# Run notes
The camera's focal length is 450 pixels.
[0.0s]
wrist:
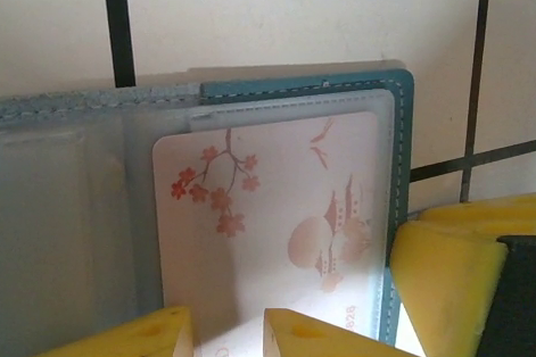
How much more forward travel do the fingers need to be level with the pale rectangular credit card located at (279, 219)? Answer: 0.8 inches
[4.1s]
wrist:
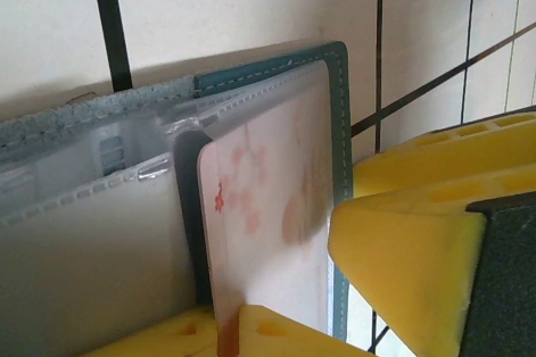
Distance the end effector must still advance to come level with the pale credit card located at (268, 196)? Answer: 0.7 inches
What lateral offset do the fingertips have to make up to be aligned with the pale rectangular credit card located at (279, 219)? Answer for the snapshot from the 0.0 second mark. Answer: right: 0.5 inches
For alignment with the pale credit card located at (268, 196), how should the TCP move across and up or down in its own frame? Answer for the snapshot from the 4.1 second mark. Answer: right: 0.4 inches; up: 0.8 inches
